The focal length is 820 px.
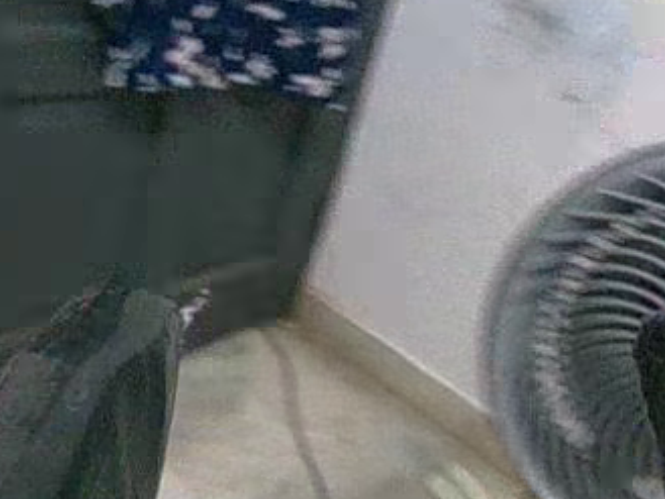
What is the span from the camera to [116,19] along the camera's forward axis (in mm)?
925

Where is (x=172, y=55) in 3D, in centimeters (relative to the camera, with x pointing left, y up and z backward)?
(18.4, 22.4, -96.0)

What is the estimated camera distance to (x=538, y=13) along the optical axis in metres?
1.182

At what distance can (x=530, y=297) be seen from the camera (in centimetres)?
47.5

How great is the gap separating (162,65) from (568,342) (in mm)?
645

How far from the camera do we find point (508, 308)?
1.574 feet

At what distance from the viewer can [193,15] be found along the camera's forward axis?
0.961 meters

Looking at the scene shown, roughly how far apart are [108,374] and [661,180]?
16.57 inches

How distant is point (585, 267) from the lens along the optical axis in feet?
1.514

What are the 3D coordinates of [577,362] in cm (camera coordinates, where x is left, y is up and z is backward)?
(-14.4, -6.7, -47.7)

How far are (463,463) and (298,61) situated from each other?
2.241 feet

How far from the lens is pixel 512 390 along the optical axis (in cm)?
48.4

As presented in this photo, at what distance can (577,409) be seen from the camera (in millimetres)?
482

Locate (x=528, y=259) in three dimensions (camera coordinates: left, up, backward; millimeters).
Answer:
(-115, -6, -478)

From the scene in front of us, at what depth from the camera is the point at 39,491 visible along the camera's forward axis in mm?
60

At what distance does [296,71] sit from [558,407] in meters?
0.739

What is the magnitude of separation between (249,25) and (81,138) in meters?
0.256

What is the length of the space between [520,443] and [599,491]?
55 millimetres
